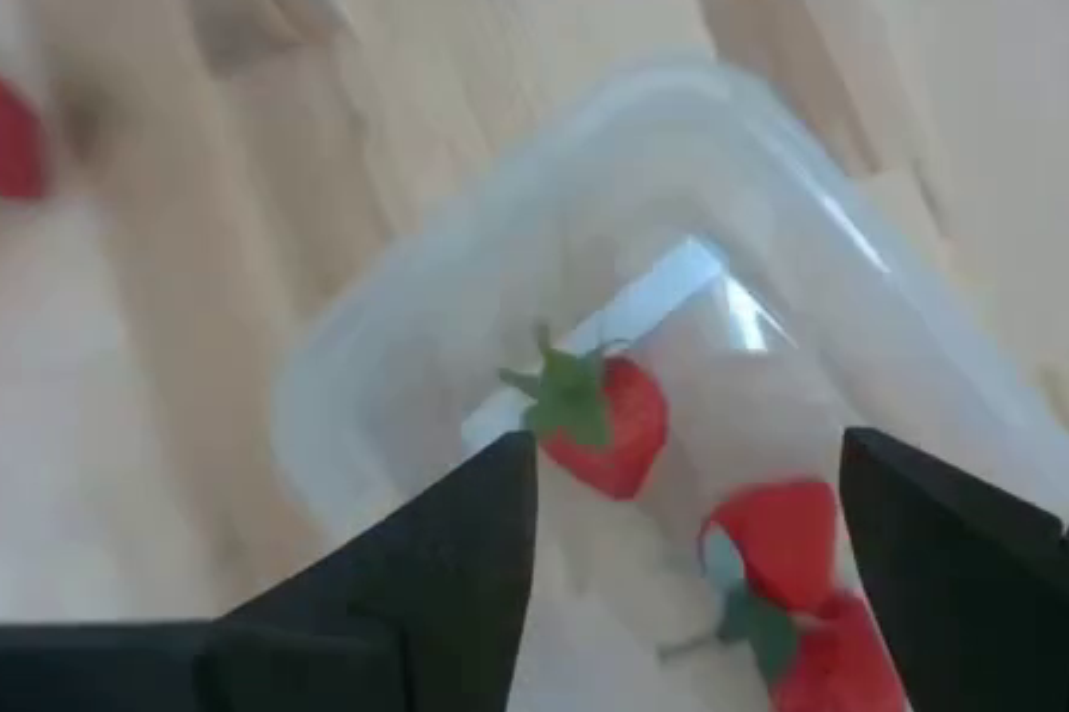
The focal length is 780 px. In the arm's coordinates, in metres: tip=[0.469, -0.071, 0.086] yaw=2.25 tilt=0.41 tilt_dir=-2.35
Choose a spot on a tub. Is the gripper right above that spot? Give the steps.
Tub: pixel (567, 249)
Going straight down, the gripper lands at: (676, 413)
Offset right in the picture ≈ -0.029 m
Offset up in the picture ≈ 0.044 m
Picture right, in the arm's axes = (cos(yaw), sin(yaw)) = (cos(2.25), sin(2.25)) = (-0.628, 0.778)
Picture up, in the arm's axes = (-sin(yaw), cos(yaw)) = (-0.778, -0.628)
Move = offset right × picture right + offset up × picture up = -0.029 × (-0.628, 0.778) + 0.044 × (-0.778, -0.628) = (-0.016, -0.050) m
New position = tip + move = (0.469, -0.071) + (-0.016, -0.050) = (0.453, -0.121) m
Distance to move = √((-0.016)² + (-0.050)²) = 0.052 m
Lined up (within 0.02 m)? 0.052 ≥ 0.02, so no
